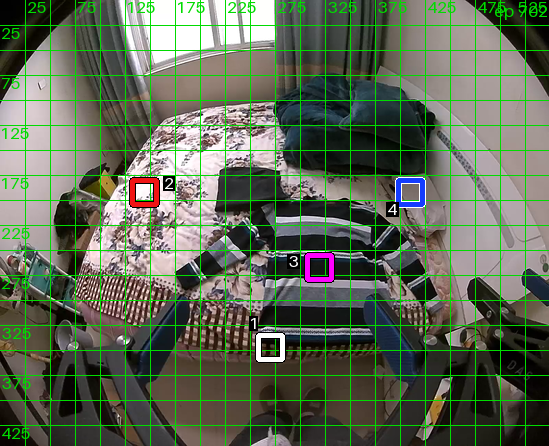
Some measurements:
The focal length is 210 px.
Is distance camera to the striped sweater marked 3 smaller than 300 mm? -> no
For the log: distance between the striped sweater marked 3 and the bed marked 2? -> 948 mm
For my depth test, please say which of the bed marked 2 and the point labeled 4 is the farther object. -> the bed marked 2
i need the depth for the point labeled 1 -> 531 mm
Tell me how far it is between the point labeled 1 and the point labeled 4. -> 815 mm
